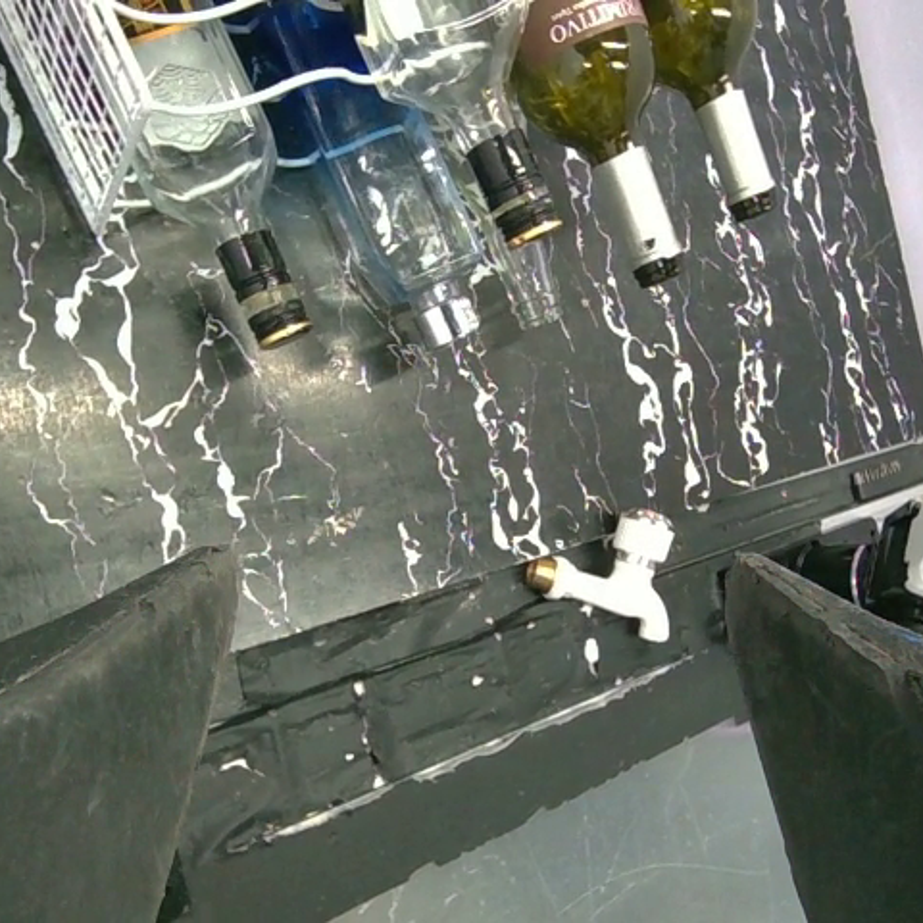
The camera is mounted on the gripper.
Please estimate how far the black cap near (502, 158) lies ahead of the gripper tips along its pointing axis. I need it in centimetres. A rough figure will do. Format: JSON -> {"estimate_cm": 26}
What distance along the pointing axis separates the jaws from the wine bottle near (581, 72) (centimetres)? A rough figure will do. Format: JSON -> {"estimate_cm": 33}
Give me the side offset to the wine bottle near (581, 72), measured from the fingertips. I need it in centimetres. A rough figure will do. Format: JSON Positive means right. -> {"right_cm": 5}
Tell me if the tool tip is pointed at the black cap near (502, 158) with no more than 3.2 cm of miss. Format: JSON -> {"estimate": false}
